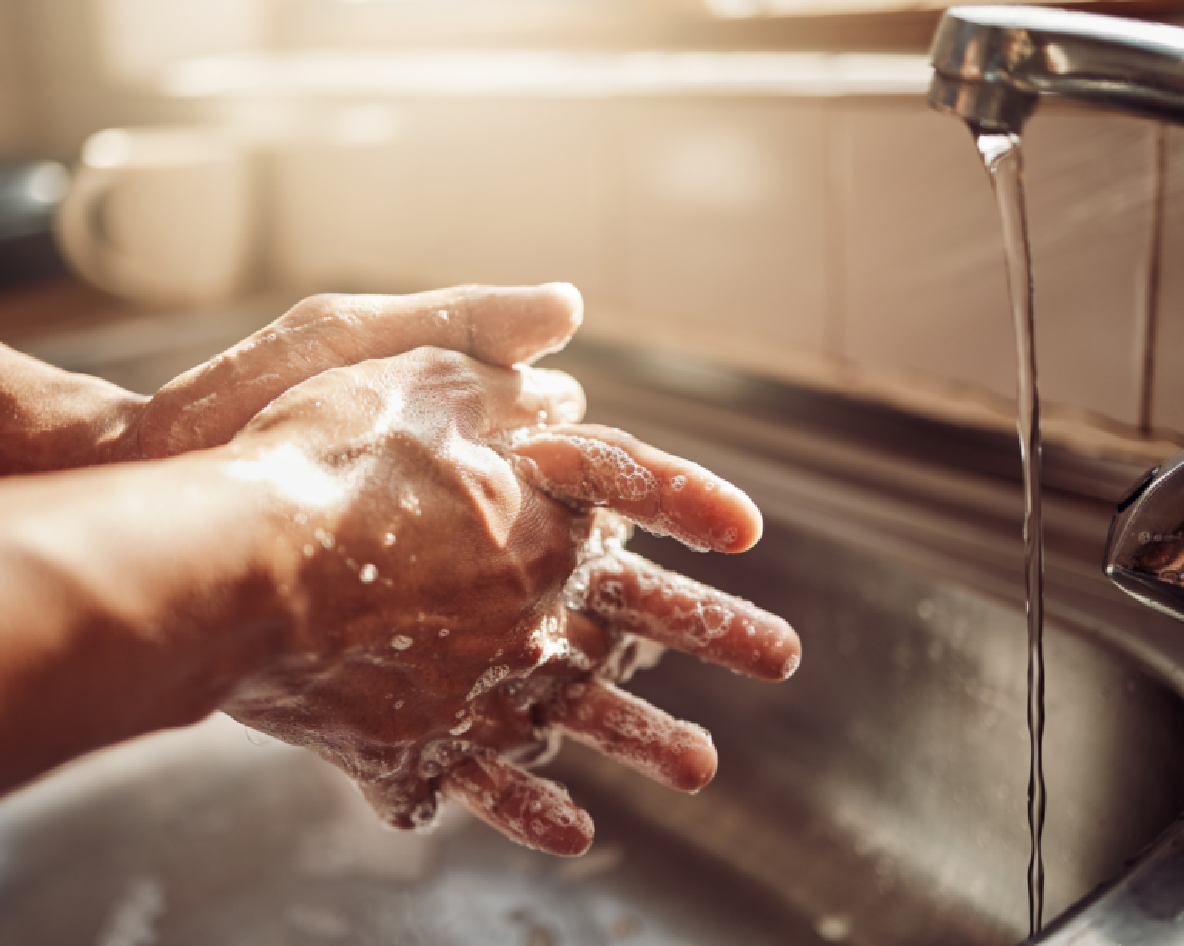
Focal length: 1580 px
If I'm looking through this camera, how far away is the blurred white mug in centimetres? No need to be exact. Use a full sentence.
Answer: Measured from the camera, the blurred white mug is 92 cm away.
